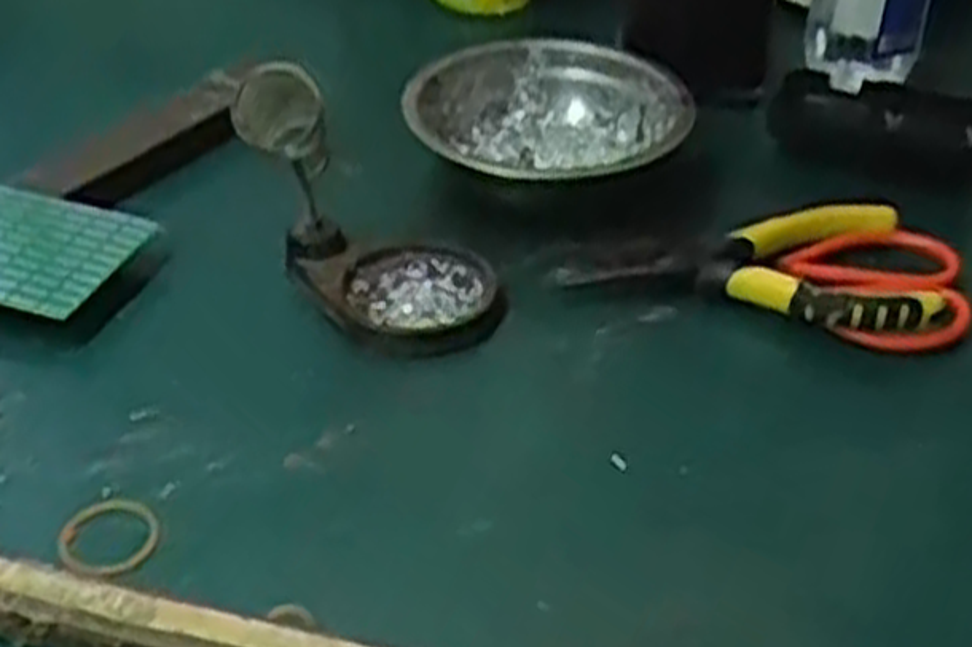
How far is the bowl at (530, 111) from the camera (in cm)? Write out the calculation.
Edges: (400, 109), (696, 109)
Actual size ≈ 13.5 cm
Apparent size = 696 - 400 = 296 px
Focal length ≈ 1240 px
Distance = focal length * actual size / apparent size = 1240 * 13.5 / 296 = 56.6 cm
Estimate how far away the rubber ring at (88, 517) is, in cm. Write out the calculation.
Edges: (57, 537), (160, 537)
Actual size ≈ 3.4 cm
Apparent size = 160 - 57 = 103 px
Distance = focal length * actual size / apparent size = 1240 * 3.4 / 103 = 40.9 cm
